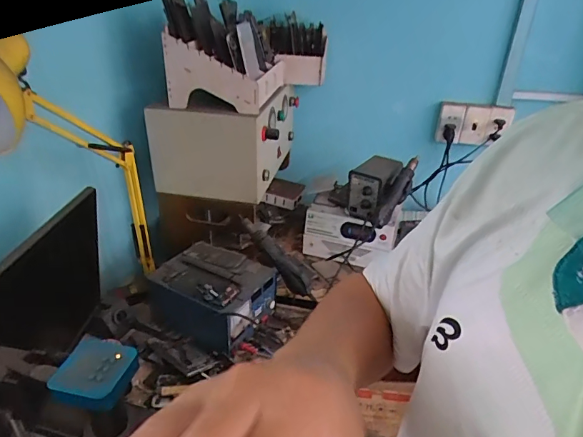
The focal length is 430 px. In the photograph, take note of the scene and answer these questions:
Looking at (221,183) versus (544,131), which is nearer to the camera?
(544,131)

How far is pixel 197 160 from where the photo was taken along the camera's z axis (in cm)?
122.1

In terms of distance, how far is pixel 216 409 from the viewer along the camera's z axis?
17.4cm

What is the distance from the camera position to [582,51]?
1.163m

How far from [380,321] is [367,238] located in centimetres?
69.7

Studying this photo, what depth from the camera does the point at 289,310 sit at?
1035 mm

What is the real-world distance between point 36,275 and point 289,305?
553 millimetres

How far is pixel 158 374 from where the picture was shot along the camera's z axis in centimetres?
88.4

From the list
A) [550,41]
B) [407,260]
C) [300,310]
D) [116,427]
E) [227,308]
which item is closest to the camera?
[407,260]

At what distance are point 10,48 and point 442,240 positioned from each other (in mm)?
586

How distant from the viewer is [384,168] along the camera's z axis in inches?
44.01

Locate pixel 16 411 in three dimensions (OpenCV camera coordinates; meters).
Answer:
(-0.311, 0.219, 0.486)

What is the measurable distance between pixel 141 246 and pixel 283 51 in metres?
0.646

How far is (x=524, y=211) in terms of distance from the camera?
9.76 inches

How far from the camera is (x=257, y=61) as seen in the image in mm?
949

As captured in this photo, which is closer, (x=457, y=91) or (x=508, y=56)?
(x=508, y=56)

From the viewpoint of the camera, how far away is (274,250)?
3.282ft

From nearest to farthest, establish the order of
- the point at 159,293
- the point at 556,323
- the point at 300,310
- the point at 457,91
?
1. the point at 556,323
2. the point at 159,293
3. the point at 300,310
4. the point at 457,91

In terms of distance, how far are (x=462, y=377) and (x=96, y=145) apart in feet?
2.545

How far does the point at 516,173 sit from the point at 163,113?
3.072 feet

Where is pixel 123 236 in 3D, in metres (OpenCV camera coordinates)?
(-0.465, 0.051, 1.190)

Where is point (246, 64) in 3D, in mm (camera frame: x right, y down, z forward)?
(-91, -313, 871)

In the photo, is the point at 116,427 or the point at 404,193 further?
the point at 404,193
